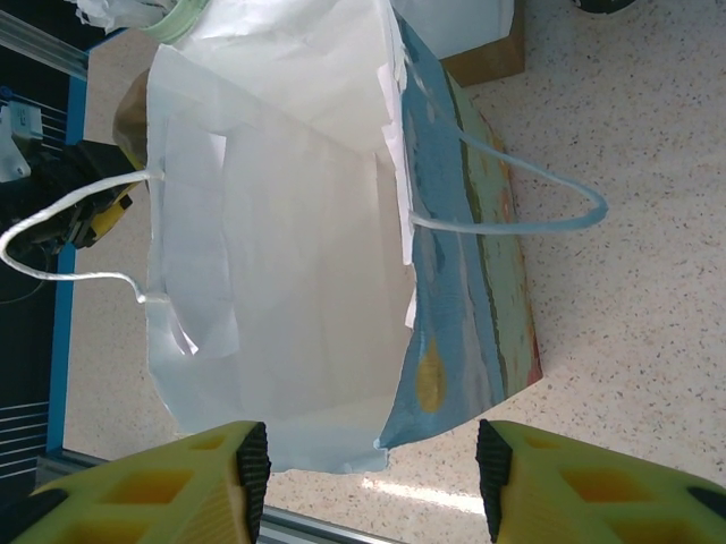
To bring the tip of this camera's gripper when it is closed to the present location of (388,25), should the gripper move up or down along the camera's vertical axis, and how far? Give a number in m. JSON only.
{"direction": "up", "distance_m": 0.136}

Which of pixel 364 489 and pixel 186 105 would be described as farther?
pixel 364 489

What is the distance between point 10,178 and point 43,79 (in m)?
0.582

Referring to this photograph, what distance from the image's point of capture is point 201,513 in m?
0.061

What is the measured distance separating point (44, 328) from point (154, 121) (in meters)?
0.743

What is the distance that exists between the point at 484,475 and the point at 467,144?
228 mm

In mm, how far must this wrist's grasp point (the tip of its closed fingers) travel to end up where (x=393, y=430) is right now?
54

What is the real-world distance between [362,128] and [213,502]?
0.325 metres

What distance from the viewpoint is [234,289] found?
25.7 centimetres

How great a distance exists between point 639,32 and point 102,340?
2.564 feet

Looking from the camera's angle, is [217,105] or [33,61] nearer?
[217,105]

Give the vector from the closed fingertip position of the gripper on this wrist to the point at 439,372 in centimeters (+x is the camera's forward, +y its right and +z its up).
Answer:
(7.7, 2.7, -0.2)

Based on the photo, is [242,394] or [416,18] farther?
[416,18]

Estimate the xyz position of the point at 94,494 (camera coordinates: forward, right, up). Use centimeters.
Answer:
(6.3, -3.9, -3.1)

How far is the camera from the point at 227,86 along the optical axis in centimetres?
27.1

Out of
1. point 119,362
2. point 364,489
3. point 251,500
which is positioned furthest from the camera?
point 119,362

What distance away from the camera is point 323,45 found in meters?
0.256

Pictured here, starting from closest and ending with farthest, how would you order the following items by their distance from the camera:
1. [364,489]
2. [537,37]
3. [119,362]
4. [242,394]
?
[242,394], [537,37], [364,489], [119,362]

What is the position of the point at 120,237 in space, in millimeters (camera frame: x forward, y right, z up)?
(697, -386, 62)

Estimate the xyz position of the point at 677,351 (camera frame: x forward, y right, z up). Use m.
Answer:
(0.321, 0.229, -0.055)

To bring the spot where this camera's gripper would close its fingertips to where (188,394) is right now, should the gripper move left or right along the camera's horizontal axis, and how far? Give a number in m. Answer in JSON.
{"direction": "left", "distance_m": 0.086}

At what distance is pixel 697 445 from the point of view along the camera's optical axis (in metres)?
0.310

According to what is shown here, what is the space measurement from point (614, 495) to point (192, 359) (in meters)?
0.197

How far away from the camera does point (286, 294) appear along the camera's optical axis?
294 millimetres

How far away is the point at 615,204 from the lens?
350 mm

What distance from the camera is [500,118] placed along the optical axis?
40.4cm

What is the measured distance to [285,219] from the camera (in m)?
0.309
